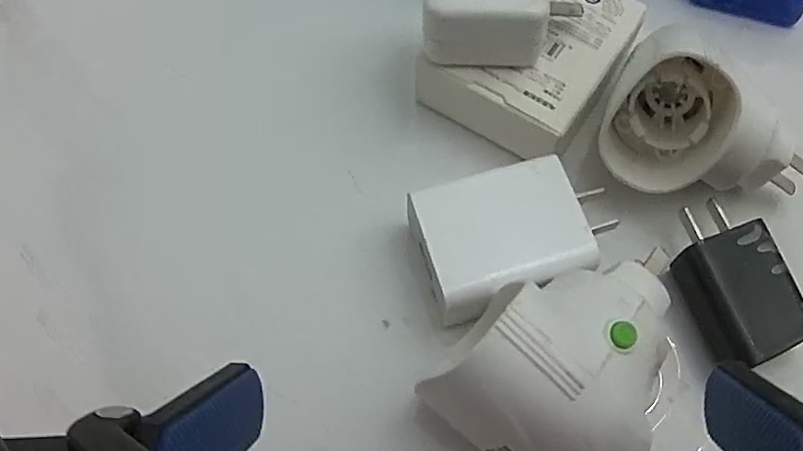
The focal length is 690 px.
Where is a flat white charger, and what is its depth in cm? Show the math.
Position in the image: (499, 244)
Edges: (425, 261), (581, 207)
Apparent size = sqrt((581 - 425)**2 + (261 - 207)**2) = 165 px
Real size ~ 5.1 cm
Depth = focal length * real size / apparent size = 690 * 5.1 / 165 = 21.3 cm
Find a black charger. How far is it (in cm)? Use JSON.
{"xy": [748, 294], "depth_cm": 20.9}
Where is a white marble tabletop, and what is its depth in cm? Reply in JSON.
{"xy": [140, 101], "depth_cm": 24.6}
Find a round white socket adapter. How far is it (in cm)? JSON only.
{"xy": [674, 110], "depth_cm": 22.4}
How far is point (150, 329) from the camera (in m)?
0.21
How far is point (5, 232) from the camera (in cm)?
21.5
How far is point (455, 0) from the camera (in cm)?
21.2
